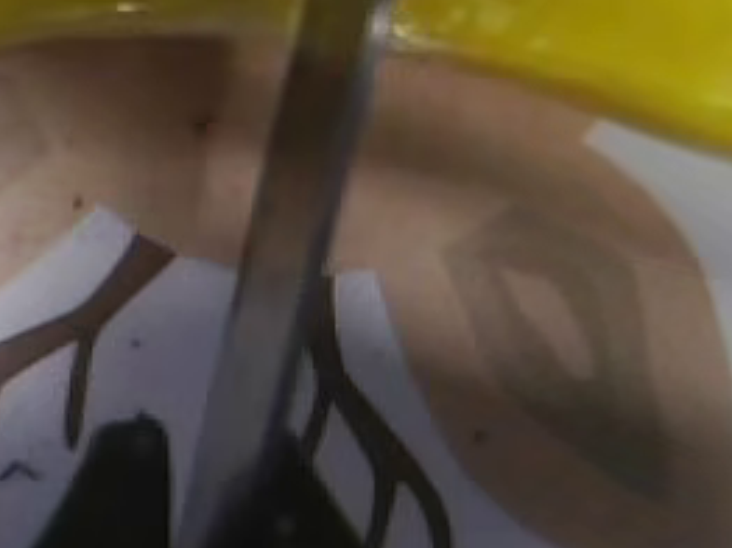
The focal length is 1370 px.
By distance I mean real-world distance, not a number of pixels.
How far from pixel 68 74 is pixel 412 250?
46mm

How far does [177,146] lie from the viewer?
158 millimetres

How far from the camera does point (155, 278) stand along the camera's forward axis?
0.159 meters

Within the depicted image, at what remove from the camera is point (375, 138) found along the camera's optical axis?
16.4cm

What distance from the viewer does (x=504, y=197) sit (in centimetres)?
16.8

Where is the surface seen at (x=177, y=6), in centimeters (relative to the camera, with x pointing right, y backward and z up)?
(-1.8, -13.2, 2.6)

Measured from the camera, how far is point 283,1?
0.440 feet

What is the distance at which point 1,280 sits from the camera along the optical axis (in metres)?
0.155

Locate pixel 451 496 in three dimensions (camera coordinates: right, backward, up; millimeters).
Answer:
(10, -170, -26)

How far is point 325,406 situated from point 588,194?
41 mm

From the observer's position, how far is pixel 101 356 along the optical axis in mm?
158

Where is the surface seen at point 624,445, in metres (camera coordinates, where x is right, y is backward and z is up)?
(0.031, -0.175, -0.020)

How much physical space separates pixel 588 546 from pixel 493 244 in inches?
1.51

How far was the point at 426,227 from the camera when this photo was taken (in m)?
0.166

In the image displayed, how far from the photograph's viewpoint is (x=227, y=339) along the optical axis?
0.529 ft

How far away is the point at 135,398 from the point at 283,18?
0.051m

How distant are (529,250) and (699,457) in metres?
0.033

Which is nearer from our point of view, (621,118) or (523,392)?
(621,118)

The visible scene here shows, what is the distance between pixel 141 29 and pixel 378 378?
5.5 cm
